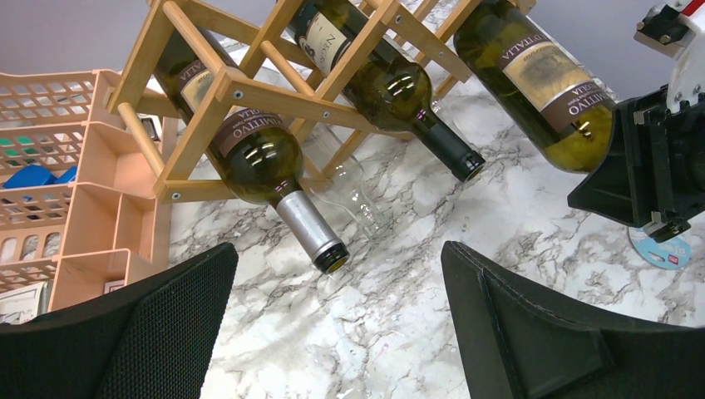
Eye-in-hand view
### Relative to the gripper, which way, right or left in the camera view, is the wine bottle at (x=547, y=93)'s sideways misalignment?
Right

### Should a rope on the wine bottle at (x=547, y=93) be pulled rightwards to centre it in the frame?
No

